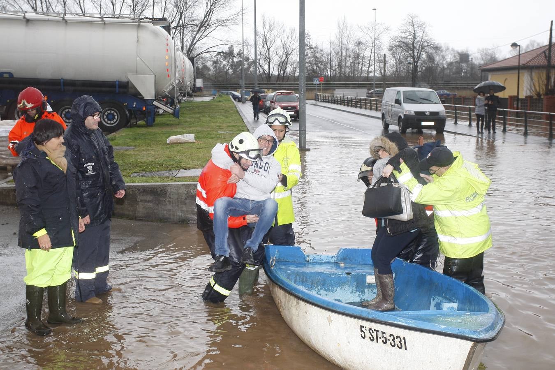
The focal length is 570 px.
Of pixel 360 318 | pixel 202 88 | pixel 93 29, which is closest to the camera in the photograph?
pixel 360 318

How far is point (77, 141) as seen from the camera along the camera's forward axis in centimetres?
557

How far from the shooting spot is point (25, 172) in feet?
15.8

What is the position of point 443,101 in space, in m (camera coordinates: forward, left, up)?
(47.62, -13.96, 7.02)

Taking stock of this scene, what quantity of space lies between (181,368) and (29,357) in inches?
49.3

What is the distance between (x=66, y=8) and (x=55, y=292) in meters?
53.6

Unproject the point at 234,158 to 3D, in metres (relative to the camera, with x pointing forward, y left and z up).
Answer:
(5.34, 0.41, 0.25)

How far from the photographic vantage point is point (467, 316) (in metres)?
3.92

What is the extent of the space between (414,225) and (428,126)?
64.6ft

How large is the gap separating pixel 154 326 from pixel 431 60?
78570 millimetres

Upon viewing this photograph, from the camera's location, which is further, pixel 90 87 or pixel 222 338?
pixel 90 87

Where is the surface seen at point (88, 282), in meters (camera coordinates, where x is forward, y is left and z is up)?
(5.71, 1.90, -0.98)

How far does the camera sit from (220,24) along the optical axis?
60.2 m

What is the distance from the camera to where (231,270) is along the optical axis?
5.51m

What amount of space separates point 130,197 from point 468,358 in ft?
21.5

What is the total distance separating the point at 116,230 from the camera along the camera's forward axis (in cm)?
855

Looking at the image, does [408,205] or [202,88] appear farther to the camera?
[202,88]

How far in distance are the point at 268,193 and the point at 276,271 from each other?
844mm

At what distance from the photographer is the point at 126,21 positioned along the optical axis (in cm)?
1978

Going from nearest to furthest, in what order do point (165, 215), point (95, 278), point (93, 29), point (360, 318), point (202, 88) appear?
point (360, 318) < point (95, 278) < point (165, 215) < point (93, 29) < point (202, 88)

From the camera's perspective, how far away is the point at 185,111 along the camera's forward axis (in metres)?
34.7

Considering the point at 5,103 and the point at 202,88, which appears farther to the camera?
the point at 202,88

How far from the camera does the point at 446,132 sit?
24.8 meters
